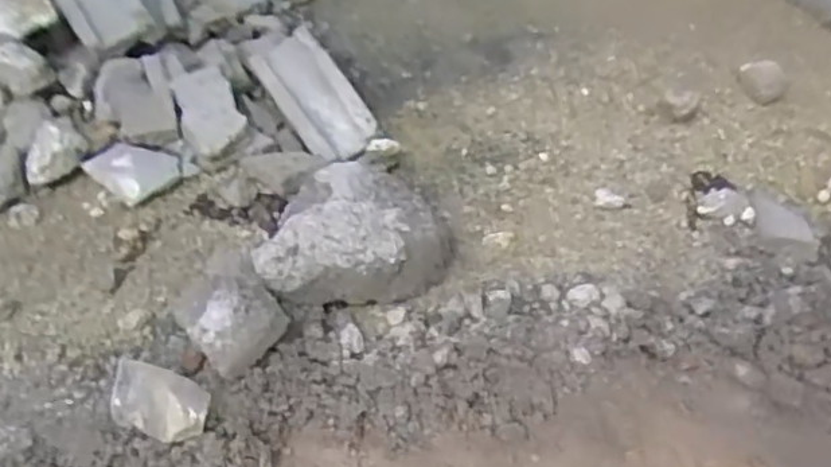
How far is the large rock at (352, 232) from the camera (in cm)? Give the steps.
Edges: (251, 253), (452, 252)
True size ≈ 23.2 cm
Size in the image = √((452 − 251)² + (253 − 252)²) = 201 px
Focal length ≈ 770 px
Distance from the camera = focal length × true size / size in the image = 770 × 23.2 / 201 = 88.9 cm
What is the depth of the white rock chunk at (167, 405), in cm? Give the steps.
Edges: (112, 390), (206, 418)
True size ≈ 9.4 cm
Size in the image = √((206 − 112)² + (418 − 390)²) = 98 px
Distance from the camera = focal length × true size / size in the image = 770 × 9.4 / 98 = 73.9 cm
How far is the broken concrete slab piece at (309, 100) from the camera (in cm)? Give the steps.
Edges: (268, 33), (357, 155)
True size ≈ 20.4 cm
Size in the image = √((357 − 268)² + (155 − 33)²) = 151 px
Distance from the camera = focal length × true size / size in the image = 770 × 20.4 / 151 = 104.0 cm
